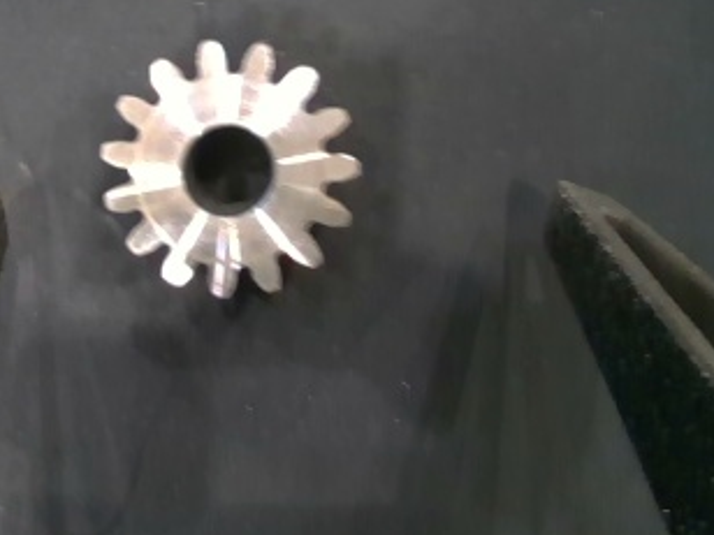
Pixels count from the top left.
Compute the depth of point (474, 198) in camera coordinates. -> 15.2 cm
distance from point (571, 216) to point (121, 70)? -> 8.5 cm
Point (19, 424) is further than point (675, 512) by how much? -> 4.8 cm
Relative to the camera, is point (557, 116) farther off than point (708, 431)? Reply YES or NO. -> YES
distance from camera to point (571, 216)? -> 12.8 cm
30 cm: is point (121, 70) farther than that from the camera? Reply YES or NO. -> NO
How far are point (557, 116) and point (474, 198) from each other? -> 2.1 cm
